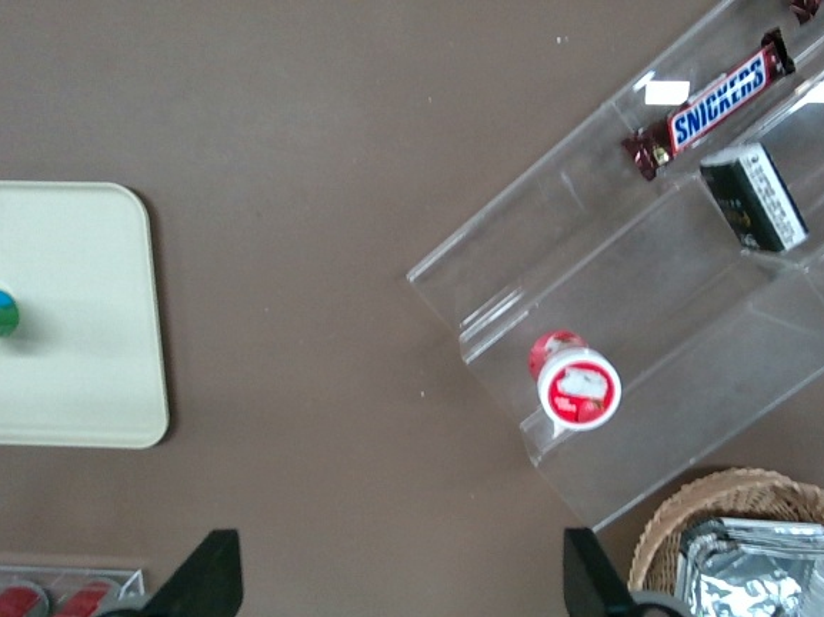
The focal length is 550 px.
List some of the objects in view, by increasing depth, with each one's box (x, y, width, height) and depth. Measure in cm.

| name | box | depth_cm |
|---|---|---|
| white and red container | [528, 331, 95, 100] | 37.3 |
| brown candy bar | [621, 29, 174, 151] | 45.6 |

